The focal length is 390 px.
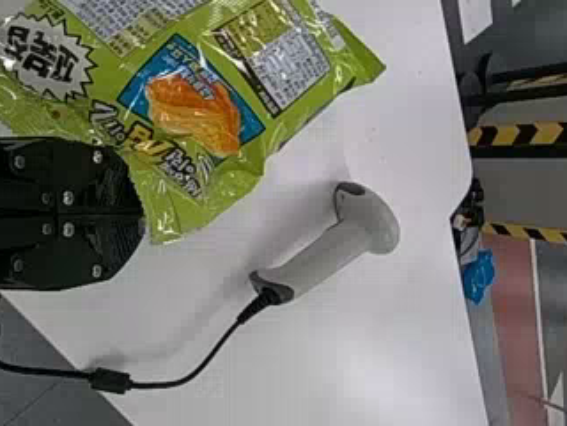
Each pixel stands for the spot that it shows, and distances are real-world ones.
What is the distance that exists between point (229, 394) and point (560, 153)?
56.00 inches

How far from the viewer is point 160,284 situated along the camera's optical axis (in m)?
0.296

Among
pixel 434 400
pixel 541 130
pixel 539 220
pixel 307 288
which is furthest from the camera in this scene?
pixel 539 220

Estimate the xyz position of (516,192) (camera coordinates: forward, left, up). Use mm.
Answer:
(2274, -1340, 118)

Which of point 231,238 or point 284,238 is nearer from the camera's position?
point 231,238

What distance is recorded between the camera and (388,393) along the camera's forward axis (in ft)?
1.995

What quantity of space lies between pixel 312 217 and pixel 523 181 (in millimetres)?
2247

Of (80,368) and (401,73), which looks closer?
(80,368)

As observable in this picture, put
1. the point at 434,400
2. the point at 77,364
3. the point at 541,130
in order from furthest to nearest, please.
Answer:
the point at 541,130 → the point at 434,400 → the point at 77,364

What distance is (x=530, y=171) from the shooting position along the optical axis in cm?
216.4

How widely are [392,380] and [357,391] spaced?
0.332 feet

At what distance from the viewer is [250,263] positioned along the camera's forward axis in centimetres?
35.5

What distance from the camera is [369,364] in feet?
1.810

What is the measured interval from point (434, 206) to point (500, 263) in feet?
9.816

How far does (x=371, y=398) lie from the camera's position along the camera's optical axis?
574 mm

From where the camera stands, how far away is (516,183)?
7.369 feet

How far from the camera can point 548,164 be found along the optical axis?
2.083m

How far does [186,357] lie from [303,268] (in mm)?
124

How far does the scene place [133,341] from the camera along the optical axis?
0.286 metres

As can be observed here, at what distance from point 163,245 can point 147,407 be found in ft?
0.431

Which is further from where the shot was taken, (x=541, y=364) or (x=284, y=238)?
(x=541, y=364)

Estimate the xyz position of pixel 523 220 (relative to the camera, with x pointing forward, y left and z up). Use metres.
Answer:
(2.336, -1.418, -0.047)

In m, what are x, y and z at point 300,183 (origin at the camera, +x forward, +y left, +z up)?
(0.388, -0.016, 0.029)
